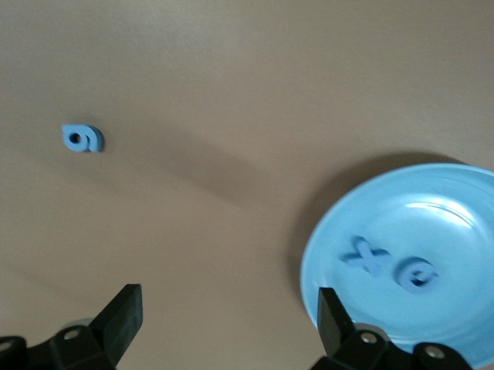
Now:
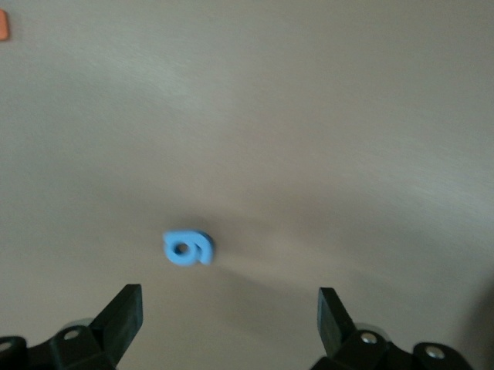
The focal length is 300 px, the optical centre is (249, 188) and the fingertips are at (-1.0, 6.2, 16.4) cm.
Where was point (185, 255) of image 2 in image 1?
[78, 143]
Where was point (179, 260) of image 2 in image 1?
[73, 147]
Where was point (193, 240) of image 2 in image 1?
[85, 133]
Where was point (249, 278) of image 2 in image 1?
[129, 167]
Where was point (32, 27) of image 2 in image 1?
out of view
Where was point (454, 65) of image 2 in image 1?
out of view
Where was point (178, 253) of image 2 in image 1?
[73, 141]
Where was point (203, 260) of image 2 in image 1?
[92, 148]
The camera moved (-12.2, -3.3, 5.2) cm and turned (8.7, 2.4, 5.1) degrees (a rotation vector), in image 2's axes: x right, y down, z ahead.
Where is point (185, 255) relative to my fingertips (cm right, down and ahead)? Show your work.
Same point in image 1: (78, 143)
Lens distortion: small
With the camera's turn undone = (78, 143) rotated by (-8.7, -2.4, -5.1) degrees = (61, 204)
Shift in x = 61 - 185 = -124 px
Pixels from centre = 61 - 249 = -188 px
Depth = (focal length * move right - pixels from centre * move ahead) / shift = (300 * (-12.2) - (-188) * 5.2) / (-124) = (-3660 - (-977.6)) / (-124) = -2682.4 / (-124) = 21.6 cm
Right of the camera = (x - centre x) * depth / focal length = (185 - 249) * 21.6 / 300 = -4.6 cm
Down from the camera = (y - centre y) * depth / focal length = (255 - 188) * 21.6 / 300 = 4.8 cm
From the fingertips = (right, down, depth) - fingertips = (-4.6, 4.8, 21.6) - (-1.0, 6.2, 16.4) = (-3.6, -1.4, 5.2) cm
Is that point where the fingertips would close? no
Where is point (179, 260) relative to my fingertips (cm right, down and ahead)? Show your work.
Same point in image 1: (73, 147)
Lens distortion: small
With the camera's turn undone = (73, 147) rotated by (-8.7, -2.4, -5.1) degrees = (56, 209)
Shift in x = 56 - 179 = -123 px
Pixels from centre = 56 - 249 = -193 px
Depth = (focal length * move right - pixels from centre * move ahead) / shift = (300 * (-12.2) - (-193) * 5.2) / (-123) = (-3660 - (-1003.6)) / (-123) = -2656.4 / (-123) = 21.6 cm
Right of the camera = (x - centre x) * depth / focal length = (179 - 249) * 21.6 / 300 = -5.0 cm
Down from the camera = (y - centre y) * depth / focal length = (260 - 188) * 21.6 / 300 = 5.2 cm
From the fingertips = (right, down, depth) - fingertips = (-5.0, 5.2, 21.6) - (-1.0, 6.2, 16.4) = (-4.0, -1.0, 5.2) cm
Is that point where the fingertips would close? no
